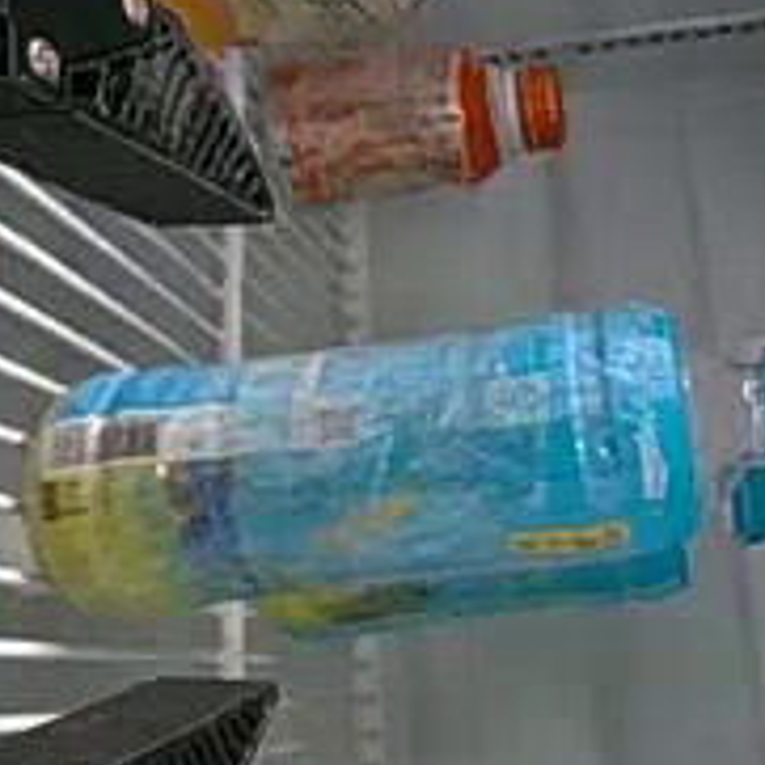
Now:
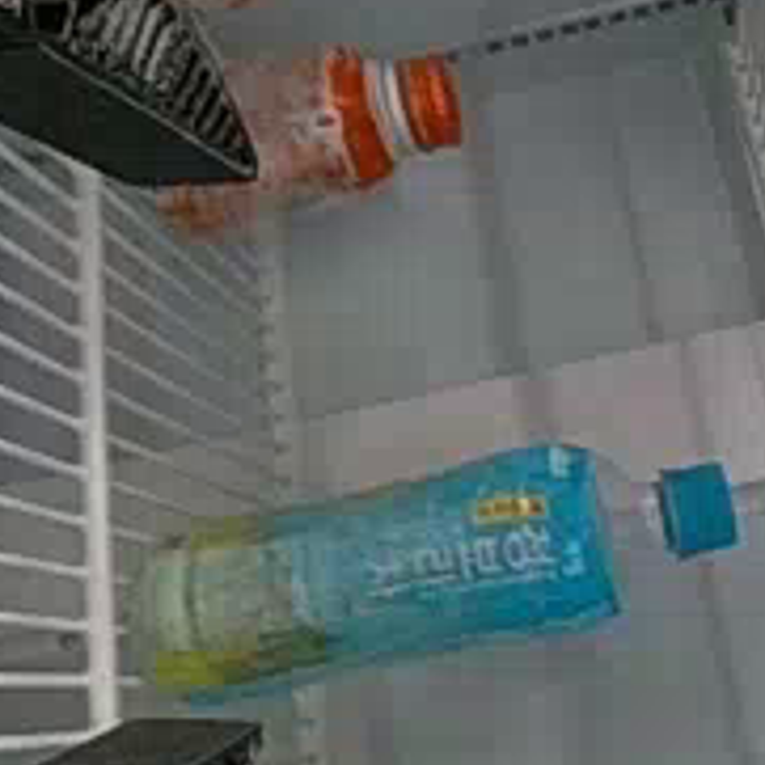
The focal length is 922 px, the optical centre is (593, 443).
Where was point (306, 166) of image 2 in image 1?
[426, 158]
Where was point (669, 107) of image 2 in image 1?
[741, 122]
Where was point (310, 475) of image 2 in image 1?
hidden
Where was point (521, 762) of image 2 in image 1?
[558, 719]
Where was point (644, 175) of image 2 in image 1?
[712, 184]
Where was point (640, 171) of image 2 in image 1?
[708, 180]
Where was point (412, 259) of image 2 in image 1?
[487, 243]
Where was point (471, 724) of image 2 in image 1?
[513, 681]
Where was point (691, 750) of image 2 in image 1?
[714, 721]
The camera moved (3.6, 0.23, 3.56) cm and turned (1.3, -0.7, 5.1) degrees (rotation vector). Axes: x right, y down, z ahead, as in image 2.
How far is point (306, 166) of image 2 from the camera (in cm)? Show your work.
In image 1: (426, 158)
Lens distortion: small
With the camera's turn undone = (426, 158) rotated by (-1.3, 0.7, -5.1) degrees = (415, 197)
Parallax in x = 415 - 306 = 109 px
Pixels from centre = 415 - 593 = -178 px
Depth = (focal length × move right - pixels from centre × move ahead) / parallax = (922 × 3.6 - (-178) × 3.56) / 109 = (3319.2 - (-633.68)) / 109 = 3952.88 / 109 = 36.3 cm
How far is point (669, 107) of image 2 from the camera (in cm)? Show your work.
In image 1: (741, 122)
Lens distortion: small
With the camera's turn undone = (741, 122) rotated by (-1.3, 0.7, -5.1) degrees = (723, 132)
Parallax in x = 723 - 669 = 54 px
Pixels from centre = 723 - 593 = 130 px
Depth = (focal length × move right - pixels from centre × move ahead) / parallax = (922 × 3.6 - 130 × 3.56) / 54 = (3319.2 - 462.8) / 54 = 2856.4 / 54 = 52.9 cm
